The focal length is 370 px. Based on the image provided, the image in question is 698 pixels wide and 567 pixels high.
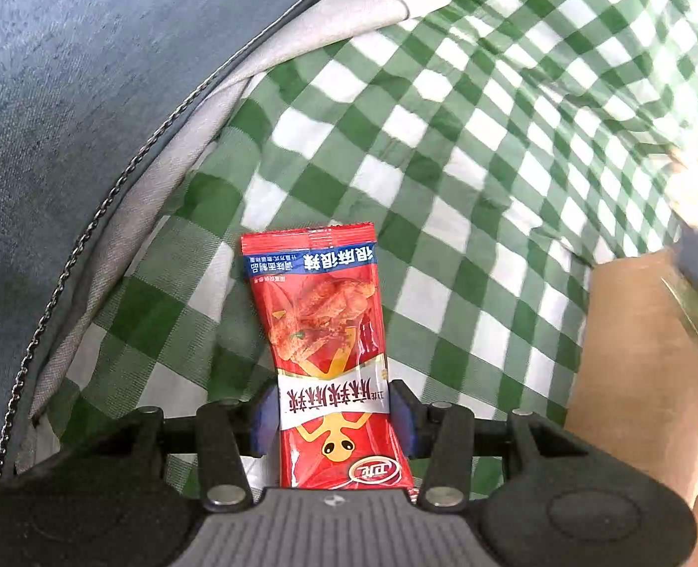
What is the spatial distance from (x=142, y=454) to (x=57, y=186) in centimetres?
9.0

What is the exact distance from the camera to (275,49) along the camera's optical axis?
7.62 inches

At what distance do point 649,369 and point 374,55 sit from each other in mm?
318

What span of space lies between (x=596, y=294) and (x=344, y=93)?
0.280 metres

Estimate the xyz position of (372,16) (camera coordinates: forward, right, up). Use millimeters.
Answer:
(213, 18, 191)

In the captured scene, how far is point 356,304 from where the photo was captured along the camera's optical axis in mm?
156

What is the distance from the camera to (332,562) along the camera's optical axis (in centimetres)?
4.3

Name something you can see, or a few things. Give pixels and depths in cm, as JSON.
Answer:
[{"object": "red snack packet", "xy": [329, 364], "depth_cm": 14.8}]

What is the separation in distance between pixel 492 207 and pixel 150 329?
0.245 metres

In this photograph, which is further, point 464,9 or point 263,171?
point 464,9

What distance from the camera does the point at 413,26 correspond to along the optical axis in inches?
10.71

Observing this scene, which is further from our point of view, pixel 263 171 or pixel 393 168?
pixel 393 168

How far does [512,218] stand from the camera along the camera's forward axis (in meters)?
0.273

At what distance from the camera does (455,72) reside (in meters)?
0.281

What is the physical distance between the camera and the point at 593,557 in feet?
0.115

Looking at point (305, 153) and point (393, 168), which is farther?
point (393, 168)

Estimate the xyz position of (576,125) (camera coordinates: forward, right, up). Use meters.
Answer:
(0.355, 0.276, 0.194)

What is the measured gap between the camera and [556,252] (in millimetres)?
290
